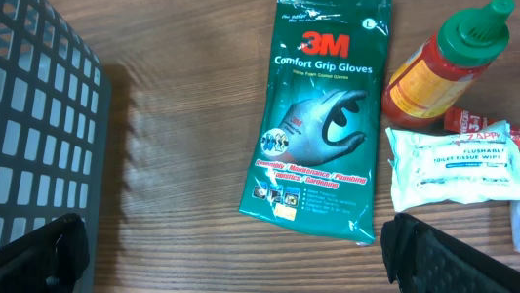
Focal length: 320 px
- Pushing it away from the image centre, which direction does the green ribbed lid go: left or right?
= right
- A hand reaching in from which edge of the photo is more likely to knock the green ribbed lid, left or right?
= right
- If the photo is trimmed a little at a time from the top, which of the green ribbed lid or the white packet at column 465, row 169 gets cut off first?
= the green ribbed lid
